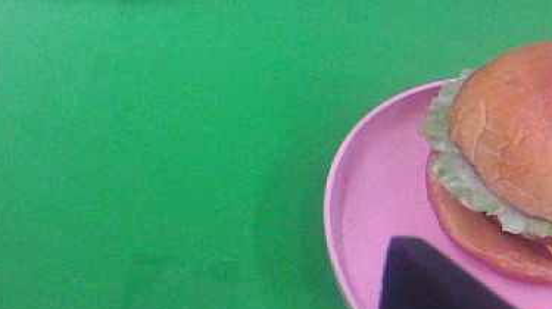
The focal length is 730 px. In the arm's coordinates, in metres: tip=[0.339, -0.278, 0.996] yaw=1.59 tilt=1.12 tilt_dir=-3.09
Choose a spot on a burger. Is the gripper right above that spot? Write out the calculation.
Burger: pixel (543, 164)
Spot straight below the gripper: below the image
Error right in the image ≈ 0.147 m
Error up in the image ≈ 0.128 m
Image right, in the arm's axes = (cos(yaw), sin(yaw)) = (cos(1.59), sin(1.59)) = (-0.019, 1.000)
Image up, in the arm's axes = (-sin(yaw), cos(yaw)) = (-1.000, -0.019)
Move = error right × image right + error up × image up = 0.147 × (-0.019, 1.000) + 0.128 × (-1.000, -0.019) = (-0.131, 0.145) m
Target = tip + move = (0.339, -0.278) + (-0.131, 0.145) = (0.208, -0.133) m
Length of the move = √((-0.131)² + 0.145²) = 0.195 m
Lined up (within 0.02 m)? 0.195 ≥ 0.02, so no
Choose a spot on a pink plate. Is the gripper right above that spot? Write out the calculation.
Pink plate: pixel (379, 208)
Spot straight below the gripper: below the image
Error right in the image ≈ 0.098 m
Error up in the image ≈ 0.162 m
Image right, in the arm's axes = (cos(yaw), sin(yaw)) = (cos(1.59), sin(1.59)) = (-0.019, 1.000)
Image up, in the arm's axes = (-sin(yaw), cos(yaw)) = (-1.000, -0.019)
Move = error right × image right + error up × image up = 0.098 × (-0.019, 1.000) + 0.162 × (-1.000, -0.019) = (-0.164, 0.095) m
Target = tip + move = (0.339, -0.278) + (-0.164, 0.095) = (0.175, -0.183) m
Length of the move = √((-0.164)² + 0.095²) = 0.190 m
Lined up (within 0.02 m)? 0.190 ≥ 0.02, so no
